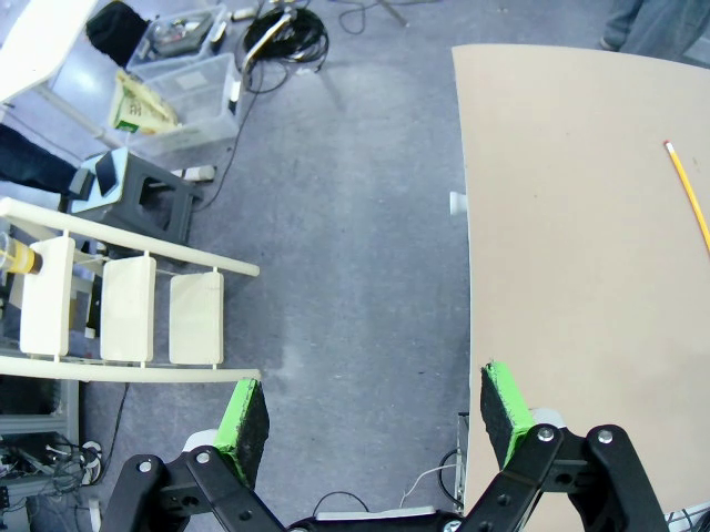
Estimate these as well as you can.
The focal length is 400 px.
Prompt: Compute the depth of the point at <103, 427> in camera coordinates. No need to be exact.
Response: approximately 146 cm

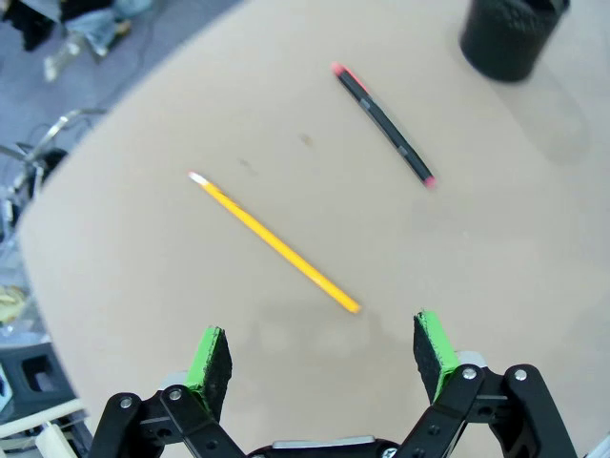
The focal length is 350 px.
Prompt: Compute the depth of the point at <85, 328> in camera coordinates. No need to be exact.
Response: approximately 32 cm

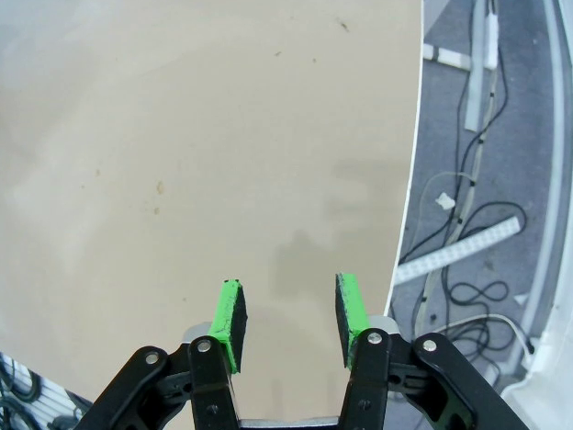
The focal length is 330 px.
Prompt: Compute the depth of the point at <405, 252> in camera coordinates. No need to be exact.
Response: approximately 114 cm

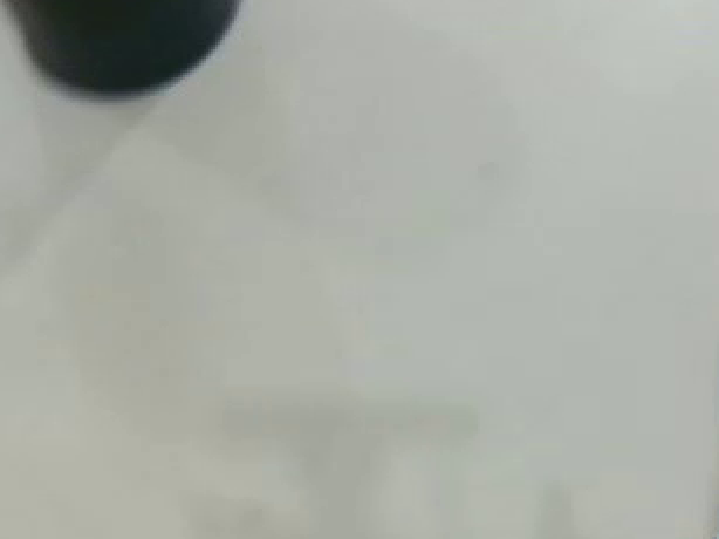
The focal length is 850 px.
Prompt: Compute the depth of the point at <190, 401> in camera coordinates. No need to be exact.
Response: approximately 26 cm

